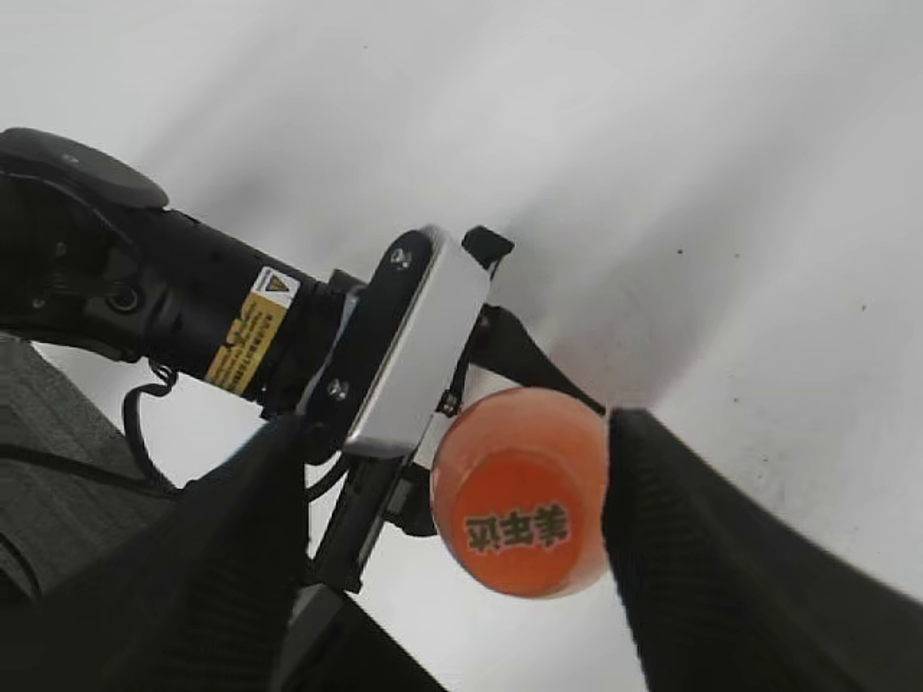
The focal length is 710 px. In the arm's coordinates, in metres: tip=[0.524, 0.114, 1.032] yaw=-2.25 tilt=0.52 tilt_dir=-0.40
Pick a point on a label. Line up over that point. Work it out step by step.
Label: at (251, 335)
Spot straight below the gripper: (483, 443)
Offset right in the picture: about -0.094 m
Offset up in the picture: about 0.030 m
Picture right, in the arm's axes = (cos(yaw), sin(yaw)) = (cos(-2.25), sin(-2.25)) = (-0.628, -0.778)
Picture up, in the arm's axes = (-sin(yaw), cos(yaw)) = (0.778, -0.628)
Move = offset right * picture right + offset up * picture up = -0.094 * (-0.628, -0.778) + 0.030 * (0.778, -0.628) = (0.082, 0.054) m
Target = tip + move = (0.524, 0.114) + (0.082, 0.054) = (0.606, 0.168) m
Distance to move = sqrt(0.082^2 + 0.054^2) = 0.098 m
Lined up before moving (within 0.02 m)? 0.098 >= 0.02, so no
